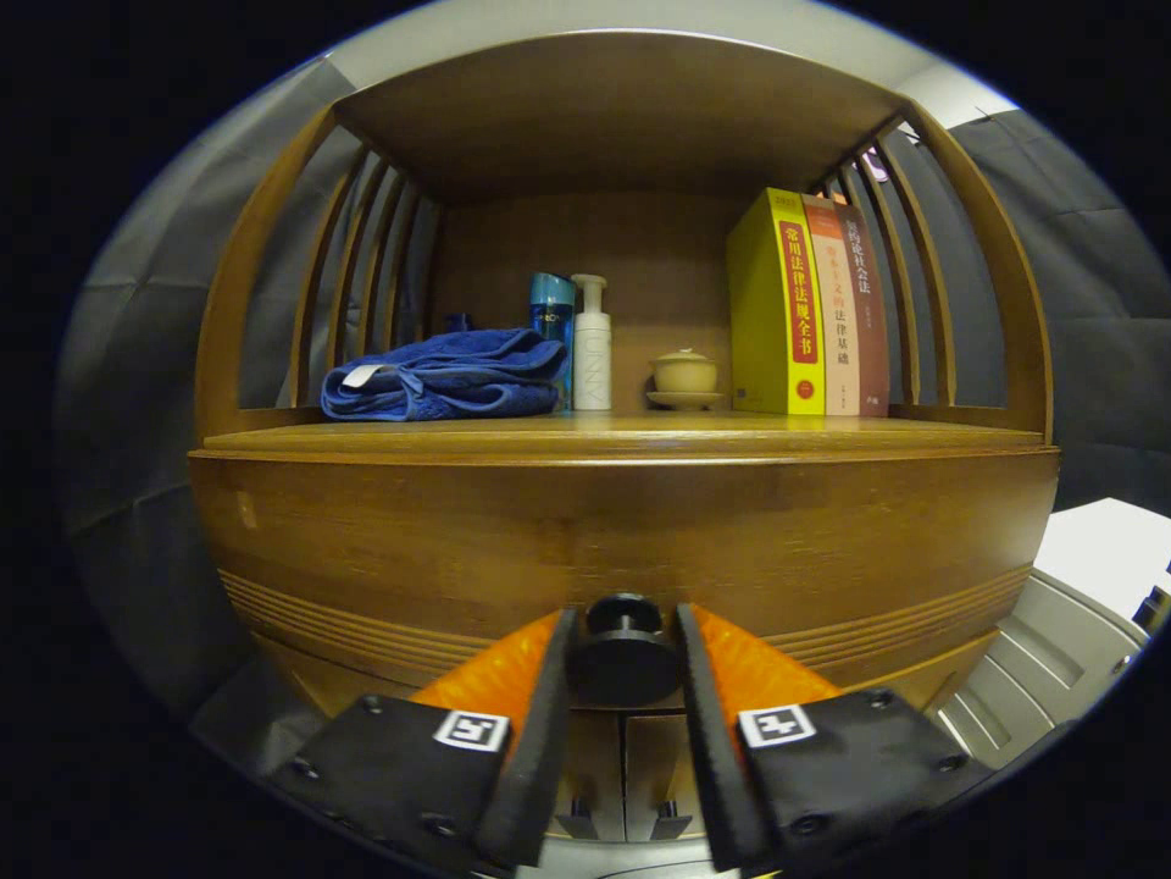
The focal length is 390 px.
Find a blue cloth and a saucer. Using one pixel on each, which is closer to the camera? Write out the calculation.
Blue cloth: at (478, 374), depth ≈ 26.8 cm
Saucer: at (684, 401), depth ≈ 45.8 cm
Comparison: 26.8 < 45.8
Closer to the camera: blue cloth
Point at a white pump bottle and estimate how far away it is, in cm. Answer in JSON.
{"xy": [593, 321], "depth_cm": 47.2}
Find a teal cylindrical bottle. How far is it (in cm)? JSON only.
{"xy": [554, 288], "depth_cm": 44.7}
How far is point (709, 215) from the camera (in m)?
0.493
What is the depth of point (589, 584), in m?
0.155
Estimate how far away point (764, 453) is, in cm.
15.1
